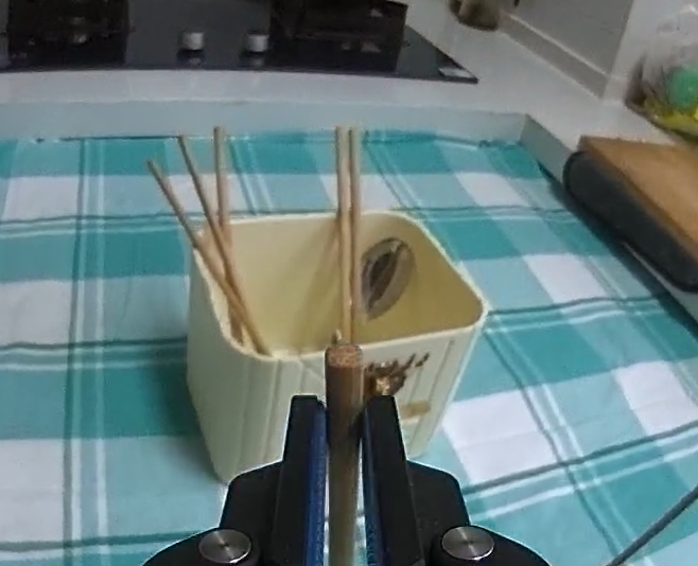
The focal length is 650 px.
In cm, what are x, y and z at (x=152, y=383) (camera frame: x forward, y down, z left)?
(45.5, 7.3, 14.1)

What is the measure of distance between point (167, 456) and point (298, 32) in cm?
74.7

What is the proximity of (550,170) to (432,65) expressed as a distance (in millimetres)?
259

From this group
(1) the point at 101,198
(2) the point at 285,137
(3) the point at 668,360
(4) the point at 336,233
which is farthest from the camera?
(2) the point at 285,137

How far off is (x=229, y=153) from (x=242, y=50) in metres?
0.22

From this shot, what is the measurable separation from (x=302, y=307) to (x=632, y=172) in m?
0.48

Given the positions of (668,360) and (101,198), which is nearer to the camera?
(668,360)

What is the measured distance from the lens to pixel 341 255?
464 millimetres

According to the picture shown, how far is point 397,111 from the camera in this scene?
815 millimetres

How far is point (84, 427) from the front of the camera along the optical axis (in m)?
0.41

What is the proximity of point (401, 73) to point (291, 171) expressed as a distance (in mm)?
281

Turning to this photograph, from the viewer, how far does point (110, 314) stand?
19.65 inches

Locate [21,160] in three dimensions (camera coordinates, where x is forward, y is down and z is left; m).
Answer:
(0.640, -0.130, 0.355)

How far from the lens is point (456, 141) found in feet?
2.83

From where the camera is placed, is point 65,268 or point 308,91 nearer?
point 65,268

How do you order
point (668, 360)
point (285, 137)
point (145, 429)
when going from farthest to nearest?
point (285, 137) > point (668, 360) > point (145, 429)

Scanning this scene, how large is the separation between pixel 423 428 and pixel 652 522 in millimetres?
193

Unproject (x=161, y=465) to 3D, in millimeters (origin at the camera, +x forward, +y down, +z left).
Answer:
(400, 119, 120)

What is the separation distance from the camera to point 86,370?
448mm

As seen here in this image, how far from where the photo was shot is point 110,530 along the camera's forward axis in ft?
1.16

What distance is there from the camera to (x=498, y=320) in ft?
1.93

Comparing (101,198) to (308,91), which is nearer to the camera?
(101,198)

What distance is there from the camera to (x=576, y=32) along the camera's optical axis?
41.97 inches
